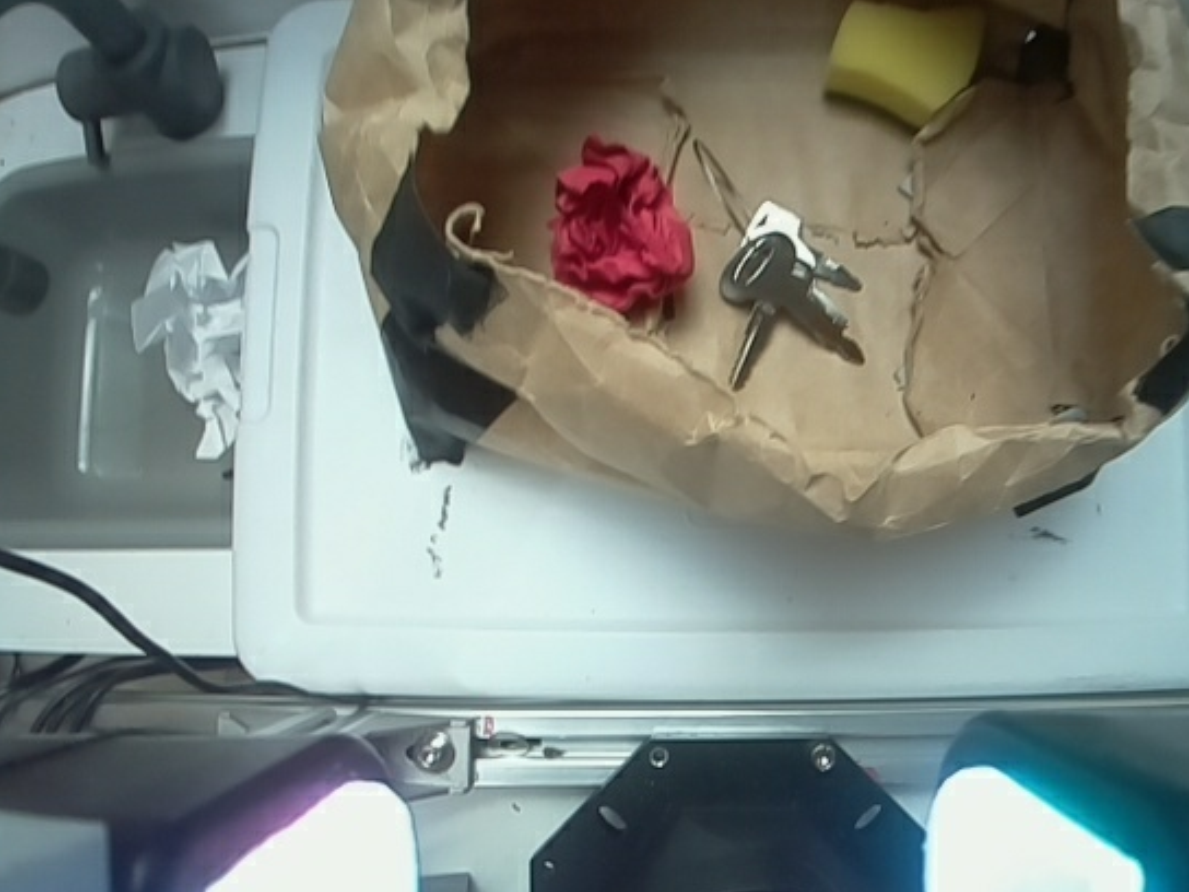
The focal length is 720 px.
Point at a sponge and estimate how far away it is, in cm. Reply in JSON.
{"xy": [901, 57], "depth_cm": 25.9}
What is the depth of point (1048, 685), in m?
0.274
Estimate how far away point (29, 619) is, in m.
0.313
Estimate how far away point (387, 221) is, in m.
0.163
